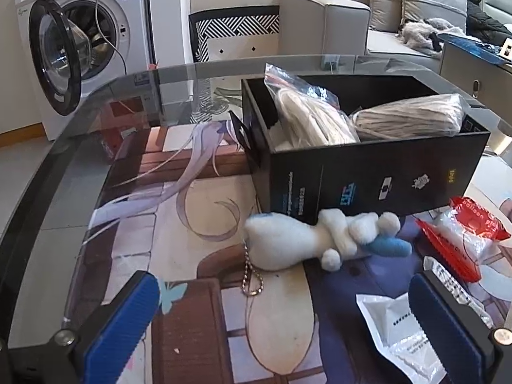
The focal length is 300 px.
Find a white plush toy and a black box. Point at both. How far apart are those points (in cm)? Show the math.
White plush toy: pixel (279, 241), depth ≈ 16.8 cm
Black box: pixel (412, 175), depth ≈ 19.4 cm
Difference in the image plane ≈ 9.9 cm
Depth difference = 19.4 − 16.8 = 2.6 cm
Total distance = √(difference in the image plane² + depth difference²) = √(9.9² + 2.6²) = 10.2 cm
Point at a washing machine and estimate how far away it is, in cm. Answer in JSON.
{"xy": [71, 59], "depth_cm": 70.0}
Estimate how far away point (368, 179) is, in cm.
18.4
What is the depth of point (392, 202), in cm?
20.7
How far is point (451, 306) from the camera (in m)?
0.08
